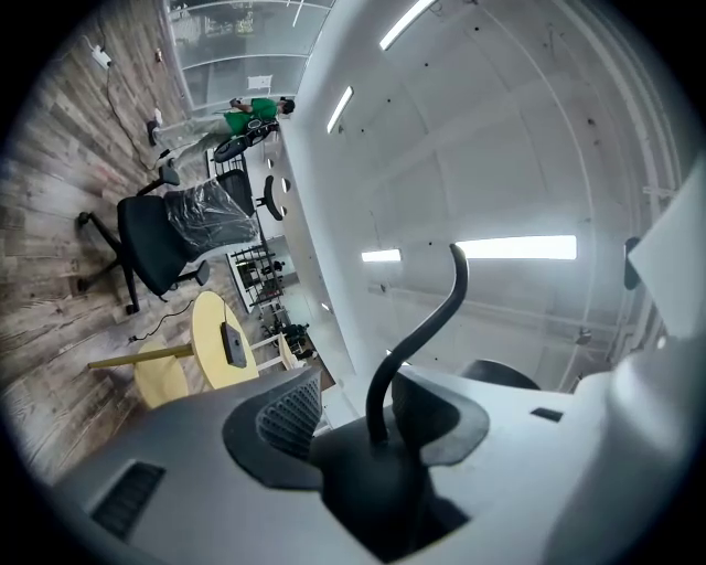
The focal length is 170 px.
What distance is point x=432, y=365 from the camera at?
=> 3.69 metres or so.
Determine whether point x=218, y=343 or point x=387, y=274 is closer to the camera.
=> Point x=218, y=343 is closer.
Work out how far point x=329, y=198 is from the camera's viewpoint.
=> It's 4.42 metres away.
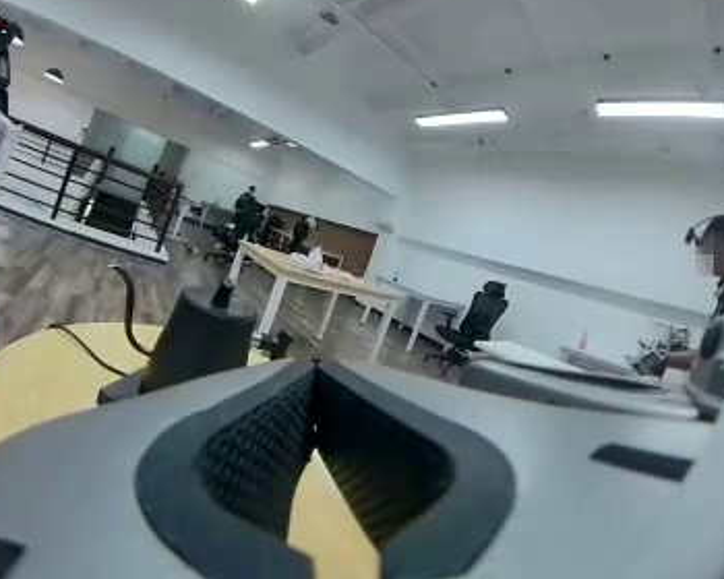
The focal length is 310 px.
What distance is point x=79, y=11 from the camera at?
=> 1.65 metres or so.
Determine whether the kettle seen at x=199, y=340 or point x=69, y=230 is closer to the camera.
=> The kettle seen at x=199, y=340 is closer.
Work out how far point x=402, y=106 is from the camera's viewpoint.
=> It's 4.25 metres away.
